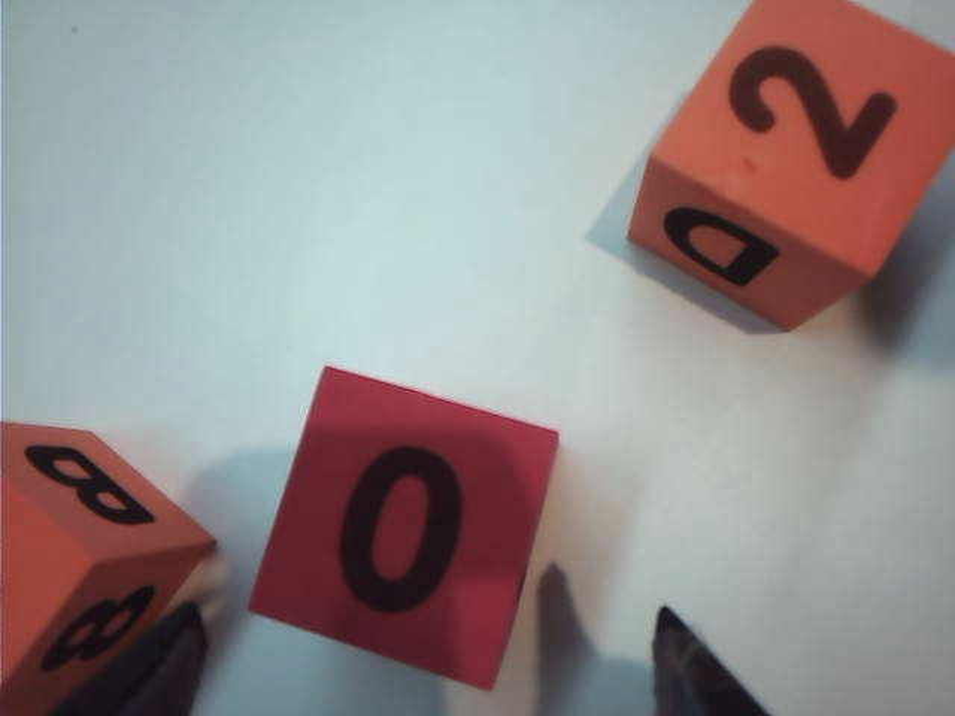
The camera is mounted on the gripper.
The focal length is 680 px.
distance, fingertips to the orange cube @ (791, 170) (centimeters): 11.2
